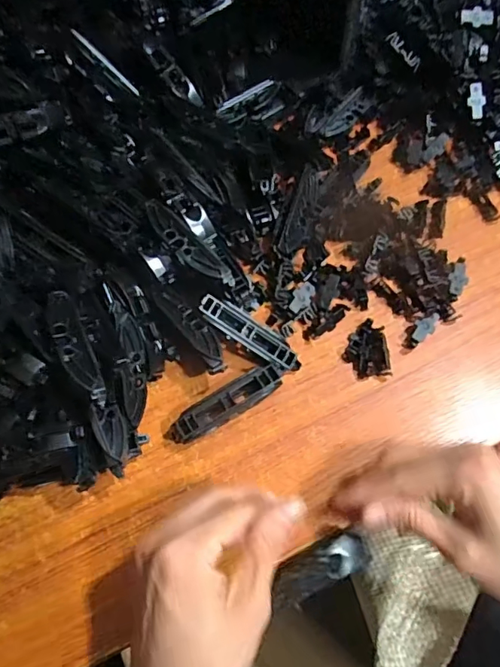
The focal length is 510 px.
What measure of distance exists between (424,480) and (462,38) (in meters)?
0.342

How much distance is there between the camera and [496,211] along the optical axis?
40.1cm

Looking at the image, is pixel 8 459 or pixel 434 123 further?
pixel 434 123

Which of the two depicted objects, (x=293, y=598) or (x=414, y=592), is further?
(x=414, y=592)

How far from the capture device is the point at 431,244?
390mm

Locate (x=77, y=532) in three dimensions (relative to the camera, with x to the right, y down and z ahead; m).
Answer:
(-0.106, 0.122, 0.315)

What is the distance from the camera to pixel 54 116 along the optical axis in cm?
37.0

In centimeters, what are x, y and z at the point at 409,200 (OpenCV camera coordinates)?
(12.8, -10.7, 41.3)

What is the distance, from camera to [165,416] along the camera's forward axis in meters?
0.342

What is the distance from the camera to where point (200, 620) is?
8.74 inches

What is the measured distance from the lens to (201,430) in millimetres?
326

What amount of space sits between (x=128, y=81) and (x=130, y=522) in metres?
0.321

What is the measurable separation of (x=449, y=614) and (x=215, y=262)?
0.959ft

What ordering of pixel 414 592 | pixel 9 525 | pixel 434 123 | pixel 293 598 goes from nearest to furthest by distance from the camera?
pixel 293 598
pixel 9 525
pixel 414 592
pixel 434 123

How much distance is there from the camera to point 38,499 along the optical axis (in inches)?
12.71

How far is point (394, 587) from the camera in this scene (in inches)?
14.98

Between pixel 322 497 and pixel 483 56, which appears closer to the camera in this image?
pixel 322 497

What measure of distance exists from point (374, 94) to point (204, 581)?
1.289 feet

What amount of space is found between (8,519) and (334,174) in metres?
0.330

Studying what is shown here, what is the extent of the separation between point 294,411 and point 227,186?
0.560 ft

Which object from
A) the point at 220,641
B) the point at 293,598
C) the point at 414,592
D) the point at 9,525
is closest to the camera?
the point at 220,641

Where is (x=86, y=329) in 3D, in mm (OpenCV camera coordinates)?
(-97, -2, 305)

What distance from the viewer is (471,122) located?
0.408 meters
